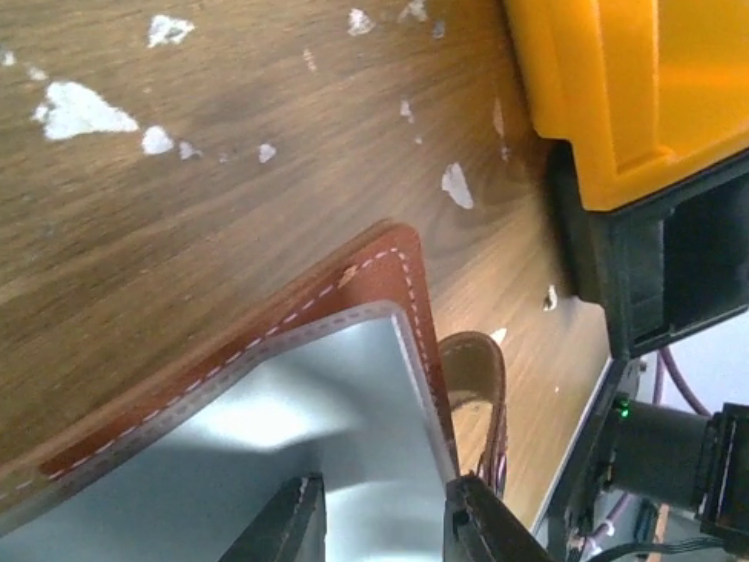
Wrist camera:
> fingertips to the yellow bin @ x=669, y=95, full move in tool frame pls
right 9.9 cm, up 4.6 cm, forward 14.5 cm
